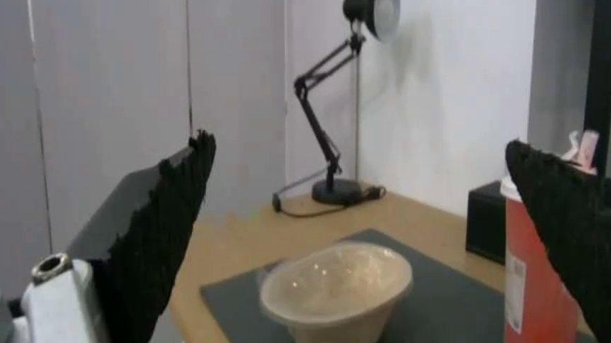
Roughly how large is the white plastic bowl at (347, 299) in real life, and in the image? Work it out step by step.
True size ≈ 13.7 cm
Edges: (307, 256), (380, 335)
Apparent size = √((380 - 307)² + (335 - 256)²) = 108 px
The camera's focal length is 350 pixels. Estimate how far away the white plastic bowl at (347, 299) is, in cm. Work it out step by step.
Distance = focal length × true size / apparent size = 350 × 13.7 / 108 = 44.4 cm
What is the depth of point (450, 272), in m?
0.62
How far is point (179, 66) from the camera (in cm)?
113.6
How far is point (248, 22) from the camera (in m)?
1.29
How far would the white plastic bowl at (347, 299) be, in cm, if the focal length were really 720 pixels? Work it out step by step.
Distance = focal length × true size / apparent size = 720 × 13.7 / 108 = 91.3 cm
